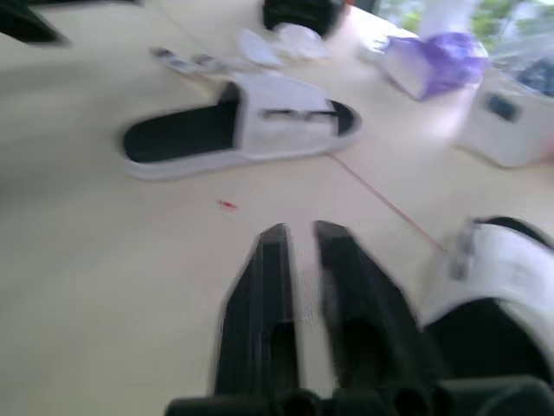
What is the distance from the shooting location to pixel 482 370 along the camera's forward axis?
0.174m

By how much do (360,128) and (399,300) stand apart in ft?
1.239

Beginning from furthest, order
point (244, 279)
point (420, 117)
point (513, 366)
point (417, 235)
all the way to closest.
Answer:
point (420, 117)
point (417, 235)
point (513, 366)
point (244, 279)

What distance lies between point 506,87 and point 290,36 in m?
0.317

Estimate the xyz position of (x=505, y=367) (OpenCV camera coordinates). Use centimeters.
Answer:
(12.0, 8.1, 17.6)

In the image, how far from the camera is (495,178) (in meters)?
0.375

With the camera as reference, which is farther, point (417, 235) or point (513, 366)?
point (417, 235)

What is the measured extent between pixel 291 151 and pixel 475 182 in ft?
0.677

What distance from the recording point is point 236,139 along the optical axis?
34.1 cm

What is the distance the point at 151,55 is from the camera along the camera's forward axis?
49.5 cm

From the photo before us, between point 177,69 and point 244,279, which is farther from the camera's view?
point 177,69

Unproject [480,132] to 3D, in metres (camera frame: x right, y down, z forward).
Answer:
(0.231, -0.091, 0.380)

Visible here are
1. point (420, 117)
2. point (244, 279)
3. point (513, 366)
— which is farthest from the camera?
point (420, 117)

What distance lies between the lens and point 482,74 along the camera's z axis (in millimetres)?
368

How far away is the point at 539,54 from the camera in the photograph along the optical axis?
1.155ft

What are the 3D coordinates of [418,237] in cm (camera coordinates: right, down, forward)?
(12.7, 2.3, 30.6)

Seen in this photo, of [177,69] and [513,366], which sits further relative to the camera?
[177,69]

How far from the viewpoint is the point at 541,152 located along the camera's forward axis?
1.170ft

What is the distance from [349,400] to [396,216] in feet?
0.941

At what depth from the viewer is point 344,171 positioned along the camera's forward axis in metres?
0.360

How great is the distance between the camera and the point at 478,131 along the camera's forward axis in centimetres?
38.3

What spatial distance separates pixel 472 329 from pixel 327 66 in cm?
44.5

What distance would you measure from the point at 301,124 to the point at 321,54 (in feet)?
0.884
